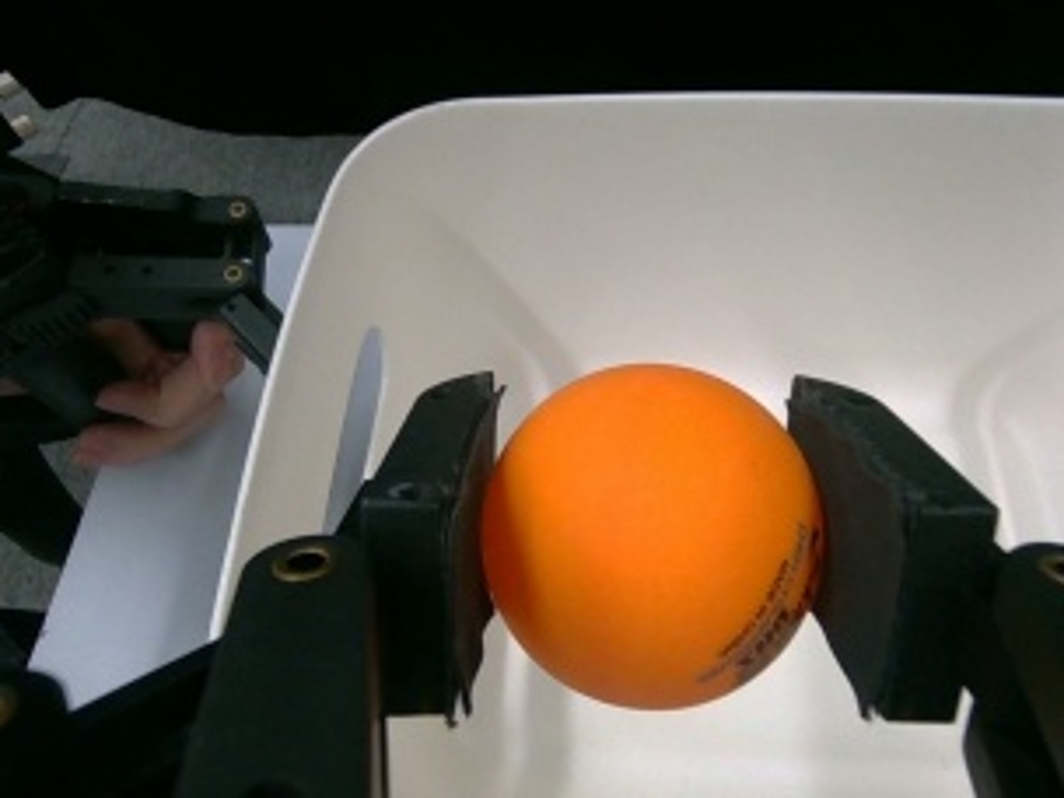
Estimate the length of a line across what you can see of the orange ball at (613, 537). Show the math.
Actual size: about 3.8 cm
Edge pixels: (484, 537), (824, 537)
Size in the image = 824 - 484 = 340 px
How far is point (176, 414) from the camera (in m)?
0.261
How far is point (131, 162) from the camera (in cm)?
113.5
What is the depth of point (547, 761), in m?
0.259
